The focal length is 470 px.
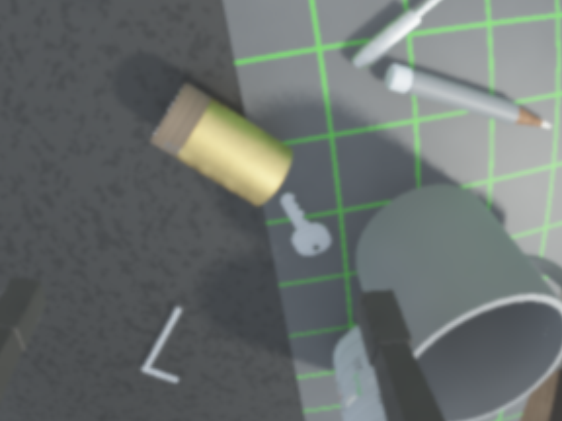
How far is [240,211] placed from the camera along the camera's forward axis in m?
0.26

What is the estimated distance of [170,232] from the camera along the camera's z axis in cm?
26.6

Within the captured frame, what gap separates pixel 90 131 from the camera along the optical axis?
0.23 m

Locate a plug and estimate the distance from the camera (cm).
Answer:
(393, 34), 20.4 cm

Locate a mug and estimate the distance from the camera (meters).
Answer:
(461,279), 0.189 meters

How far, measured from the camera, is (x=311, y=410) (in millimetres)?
357

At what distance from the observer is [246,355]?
321 mm

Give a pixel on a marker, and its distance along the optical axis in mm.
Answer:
[459, 96], 219 mm

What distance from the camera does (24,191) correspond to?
0.817ft

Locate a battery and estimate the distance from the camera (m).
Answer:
(223, 145), 0.205 m

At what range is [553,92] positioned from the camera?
234mm

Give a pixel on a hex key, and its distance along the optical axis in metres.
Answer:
(159, 344), 0.307 metres

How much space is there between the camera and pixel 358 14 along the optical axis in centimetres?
20.8

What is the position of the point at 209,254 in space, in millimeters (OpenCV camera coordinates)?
(-42, 26, 275)
